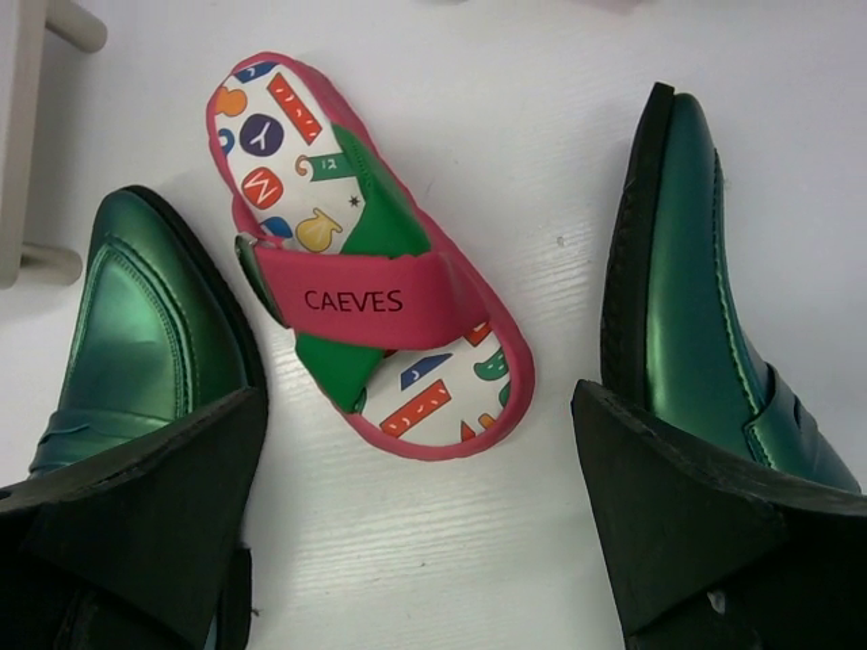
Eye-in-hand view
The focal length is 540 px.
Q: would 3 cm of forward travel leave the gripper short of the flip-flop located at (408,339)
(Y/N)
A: Y
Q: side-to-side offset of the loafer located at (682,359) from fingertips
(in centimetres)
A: 10 to the right
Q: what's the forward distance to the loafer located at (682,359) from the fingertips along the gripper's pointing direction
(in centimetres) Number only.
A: 4
